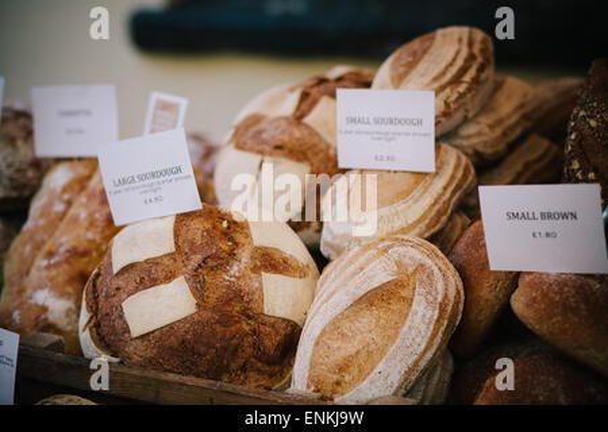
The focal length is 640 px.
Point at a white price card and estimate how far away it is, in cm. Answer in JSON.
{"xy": [149, 177], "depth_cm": 68.5}
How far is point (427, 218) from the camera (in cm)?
68.2
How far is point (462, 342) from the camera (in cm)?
63.7
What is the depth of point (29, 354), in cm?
65.9
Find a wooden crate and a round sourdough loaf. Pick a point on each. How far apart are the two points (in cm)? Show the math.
Wooden crate: pixel (126, 381), depth ≈ 62.2 cm
Round sourdough loaf: pixel (201, 297), depth ≈ 64.3 cm
Gap in the image plane ≈ 10.6 cm
Depth gap = 64.3 − 62.2 = 2.1 cm
Distance = √(gap in the image plane² + depth gap²) = √(10.6² + 2.1²) = 10.8 cm
